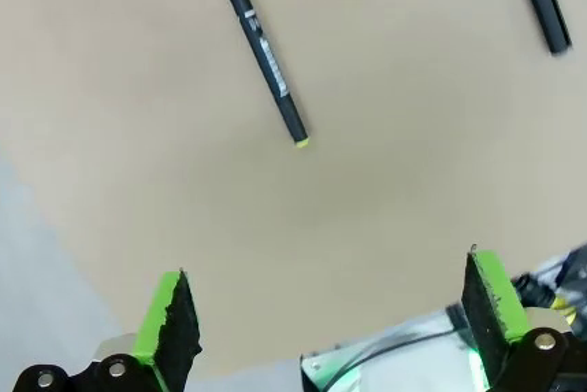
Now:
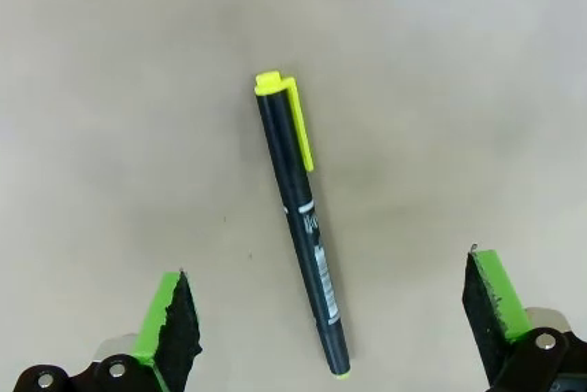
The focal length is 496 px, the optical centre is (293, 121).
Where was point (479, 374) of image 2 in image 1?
[409, 139]
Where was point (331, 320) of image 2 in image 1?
[282, 92]
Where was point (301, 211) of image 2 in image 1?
[247, 16]
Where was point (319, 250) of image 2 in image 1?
[263, 41]
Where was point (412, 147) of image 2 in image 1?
out of view
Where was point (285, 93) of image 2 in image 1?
out of view
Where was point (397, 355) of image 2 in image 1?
[340, 124]
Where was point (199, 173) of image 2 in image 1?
[188, 11]
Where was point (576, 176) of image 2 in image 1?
out of view
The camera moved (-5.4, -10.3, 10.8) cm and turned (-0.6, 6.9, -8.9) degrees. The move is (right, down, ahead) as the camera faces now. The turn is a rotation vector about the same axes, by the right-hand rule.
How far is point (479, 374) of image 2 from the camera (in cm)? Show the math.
In image 1: (409, 139)
Lens distortion: too large to triangulate
Depth by eye ≈ 20.1 cm
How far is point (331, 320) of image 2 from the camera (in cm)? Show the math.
In image 1: (282, 92)
Lens distortion: too large to triangulate
Depth by eye ≈ 18.6 cm
